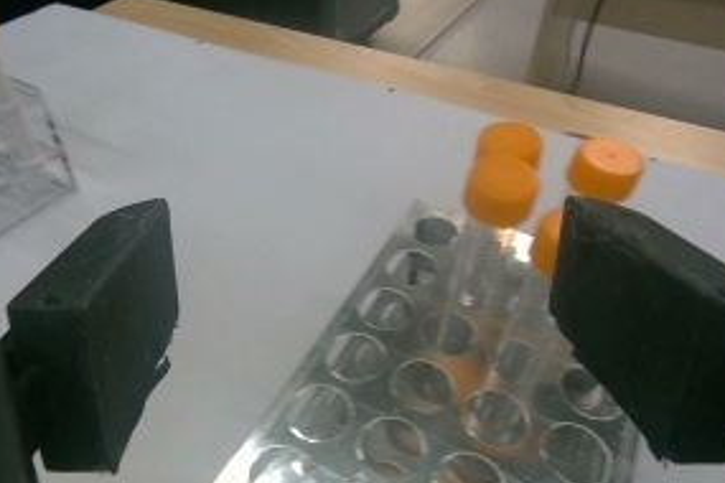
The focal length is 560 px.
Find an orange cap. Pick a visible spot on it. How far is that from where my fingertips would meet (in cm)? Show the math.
Where the fingertips would meet: at (368, 271), depth ≈ 11.2 cm
Orange cap: at (502, 181), depth ≈ 15.9 cm
Ahead = object depth - fingertip depth = 15.9 - 11.2 = 4.7 cm
Right of the fingertips ≈ 4.2 cm
Down from the fingertips ≈ -2.3 cm
Distance = sqrt(ahead^2 + right^2 + down^2) = sqrt(4.7^2 + 4.2^2 + (-2.3)^2) = 6.7 cm
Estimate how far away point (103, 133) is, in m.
0.413
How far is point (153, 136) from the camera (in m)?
0.411
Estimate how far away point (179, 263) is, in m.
0.317
